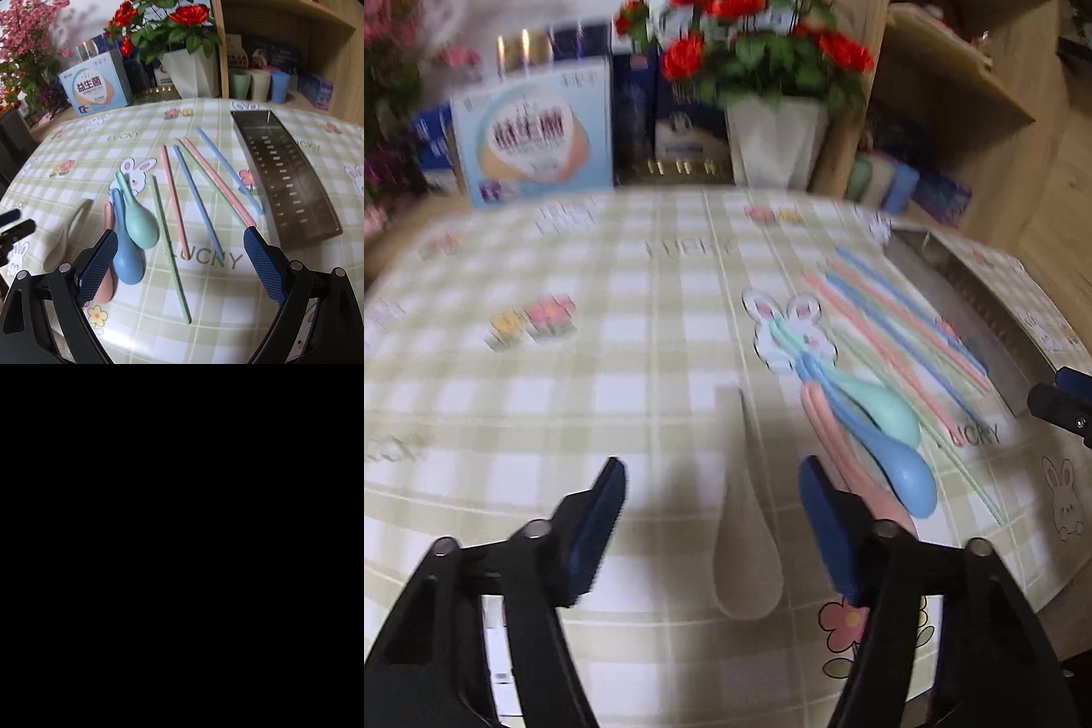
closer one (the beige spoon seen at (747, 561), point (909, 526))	The beige spoon seen at (747, 561)
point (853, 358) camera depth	275 millimeters
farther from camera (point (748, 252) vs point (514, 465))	Point (748, 252)
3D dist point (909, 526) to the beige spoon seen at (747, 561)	108 millimeters
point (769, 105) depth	330 millimeters
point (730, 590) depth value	139 millimeters
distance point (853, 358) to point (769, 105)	318 millimeters
